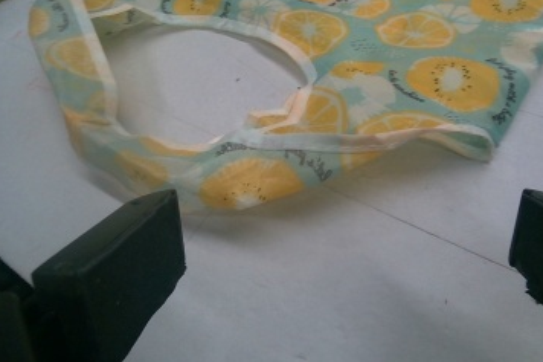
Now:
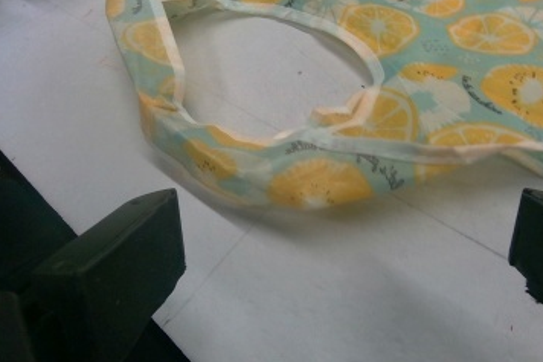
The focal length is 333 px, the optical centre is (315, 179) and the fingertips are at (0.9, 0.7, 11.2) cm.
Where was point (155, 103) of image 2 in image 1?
[83, 118]
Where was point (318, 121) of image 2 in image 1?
[252, 123]
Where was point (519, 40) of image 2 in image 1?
[440, 35]
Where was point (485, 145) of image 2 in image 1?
[405, 130]
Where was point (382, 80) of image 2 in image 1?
[314, 79]
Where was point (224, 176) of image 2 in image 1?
[156, 184]
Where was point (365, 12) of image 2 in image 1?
[296, 17]
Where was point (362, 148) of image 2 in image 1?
[290, 144]
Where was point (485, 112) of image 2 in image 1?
[409, 101]
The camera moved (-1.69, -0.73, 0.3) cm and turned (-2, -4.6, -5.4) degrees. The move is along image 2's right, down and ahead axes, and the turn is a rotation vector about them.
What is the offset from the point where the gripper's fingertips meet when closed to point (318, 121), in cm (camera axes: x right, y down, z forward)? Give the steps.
Same point in image 1: (252, 123)
Lens distortion: small
Corrected for the turn = (252, 123) rotated by (2, 4.6, 5.4) degrees = (285, 107)
Shift in x = 285 − 318 = -33 px
Pixels from centre = 285 − 315 = -30 px
Depth = (focal length × move right − pixels from centre × move ahead) ÷ shift = (333 × (-1.69) − (-30) × 0.3) ÷ (-33) = (-562.77 − (-9)) ÷ (-33) = -553.77 ÷ (-33) = 16.8 cm
Right of the camera = (x − centre x) × depth ÷ focal length = (318 − 315) × 16.8 ÷ 333 = 0.2 cm
Down from the camera = (y − centre y) × depth ÷ focal length = (121 − 179) × 16.8 ÷ 333 = -2.9 cm
Offset = (right, down, depth) − fingertips = (0.2, -2.9, 16.8) − (0.9, 0.7, 11.2) = (-0.7, -3.6, 5.6) cm
Between the fingers? no
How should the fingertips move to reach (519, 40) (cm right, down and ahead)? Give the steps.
Same point in image 1: (440, 35)
Lens distortion: small
Corrected for the turn = (440, 35) rotated by (2, 4.6, 5.4) degrees = (488, 30)
Shift in x = 488 − 519 = -31 px
Pixels from centre = 488 − 315 = 173 px
Depth = (focal length × move right − pixels from centre × move ahead) ÷ shift = (333 × (-1.69) − 173 × 0.3) ÷ (-31) = (-562.77 − 51.9) ÷ (-31) = -614.67 ÷ (-31) = 19.8 cm
Right of the camera ≈ 12.3 cm
Down from the camera ≈ -8.4 cm
Offset = (right, down, depth) − fingertips = (12.3, -8.4, 19.8) − (0.9, 0.7, 11.2) = (11.4, -9.1, 8.6) cm
Between the fingers? no
